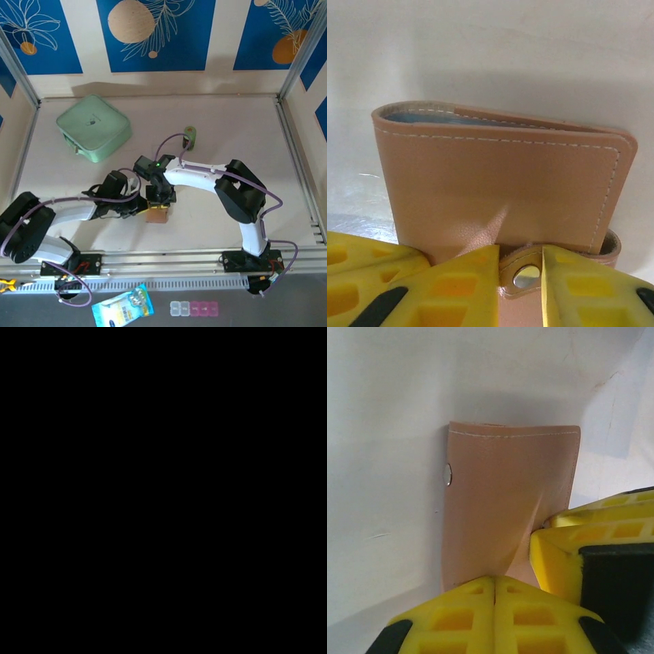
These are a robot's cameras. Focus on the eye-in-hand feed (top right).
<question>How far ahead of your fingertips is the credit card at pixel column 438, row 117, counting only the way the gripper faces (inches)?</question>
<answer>0.4 inches</answer>
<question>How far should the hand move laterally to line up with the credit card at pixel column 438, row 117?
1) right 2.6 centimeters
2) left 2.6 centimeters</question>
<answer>2</answer>
